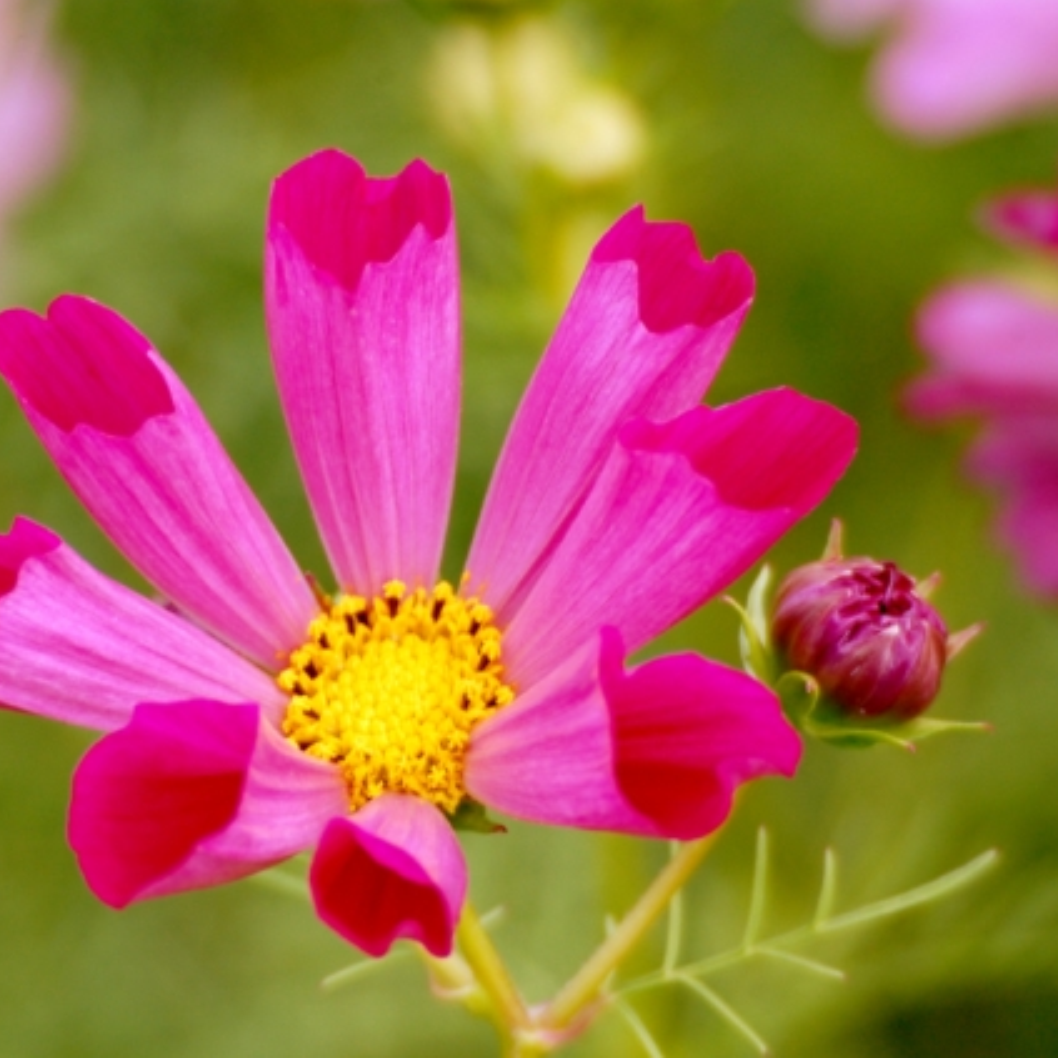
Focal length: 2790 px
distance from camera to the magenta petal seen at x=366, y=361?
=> The camera sees the magenta petal seen at x=366, y=361 at a depth of 8.1 inches.
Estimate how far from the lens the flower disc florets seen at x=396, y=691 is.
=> Seen from the camera, the flower disc florets seen at x=396, y=691 lie at a depth of 8.2 inches.
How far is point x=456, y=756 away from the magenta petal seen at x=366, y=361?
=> Going straight from point x=456, y=756 to the magenta petal seen at x=366, y=361 covers 1.2 inches.
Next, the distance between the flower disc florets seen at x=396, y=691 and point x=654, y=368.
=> Point x=654, y=368 lies at a distance from the flower disc florets seen at x=396, y=691 of about 1.2 inches.
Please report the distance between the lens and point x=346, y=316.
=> Point x=346, y=316 sits 8.0 inches from the camera.
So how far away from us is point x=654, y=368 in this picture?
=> The distance from the camera to point x=654, y=368 comes out to 7.8 inches.
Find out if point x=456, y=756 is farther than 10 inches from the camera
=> No
